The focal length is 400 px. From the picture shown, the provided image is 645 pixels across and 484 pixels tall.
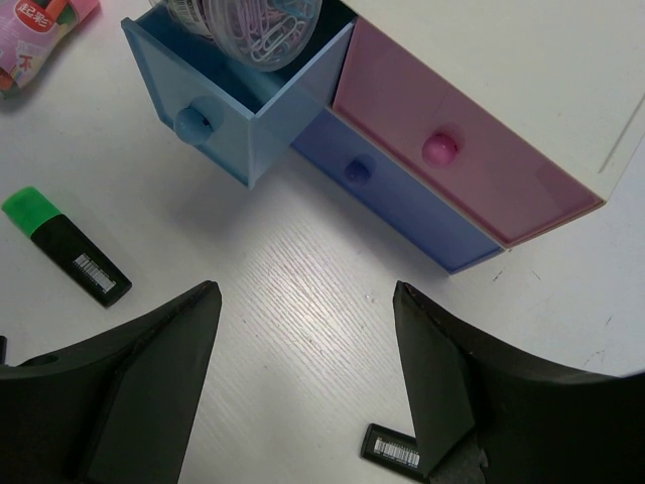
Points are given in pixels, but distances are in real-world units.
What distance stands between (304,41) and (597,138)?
15.4cm

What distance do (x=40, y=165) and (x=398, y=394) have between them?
0.329m

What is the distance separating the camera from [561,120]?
0.194 meters

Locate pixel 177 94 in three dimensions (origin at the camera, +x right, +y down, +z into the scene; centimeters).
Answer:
(-7.3, -7.7, 19.7)

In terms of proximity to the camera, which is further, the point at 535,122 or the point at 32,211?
the point at 32,211

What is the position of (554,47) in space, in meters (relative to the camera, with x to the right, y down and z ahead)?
(0.125, -0.107, 0.209)

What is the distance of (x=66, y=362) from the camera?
7.3cm

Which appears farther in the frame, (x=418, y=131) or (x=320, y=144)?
(x=320, y=144)

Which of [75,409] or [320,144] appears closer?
[75,409]

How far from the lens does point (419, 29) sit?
19.7 cm

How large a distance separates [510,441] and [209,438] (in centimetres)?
25.3

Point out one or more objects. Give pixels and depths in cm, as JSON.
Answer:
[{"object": "pulled-out light-blue drawer", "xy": [227, 121], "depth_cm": 18.5}]

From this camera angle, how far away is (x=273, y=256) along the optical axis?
314 mm

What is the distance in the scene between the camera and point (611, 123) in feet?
0.654

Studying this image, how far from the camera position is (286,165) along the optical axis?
0.340 meters

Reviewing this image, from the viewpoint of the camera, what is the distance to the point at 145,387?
8.8 cm

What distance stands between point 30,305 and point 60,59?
212mm

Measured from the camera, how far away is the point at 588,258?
363mm
